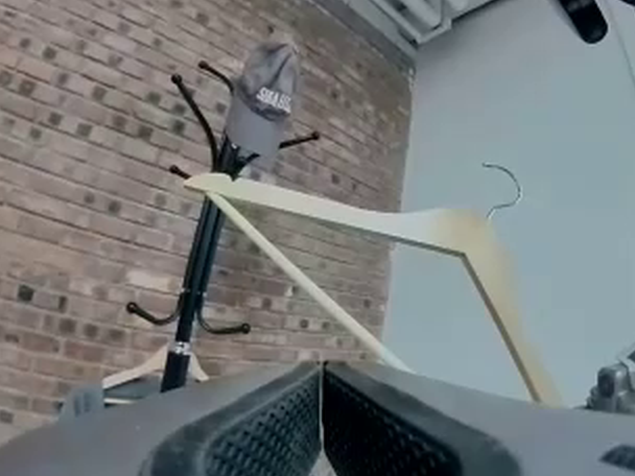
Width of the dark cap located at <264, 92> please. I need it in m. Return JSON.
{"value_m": 0.116}
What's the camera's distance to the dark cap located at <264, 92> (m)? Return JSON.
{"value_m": 0.606}
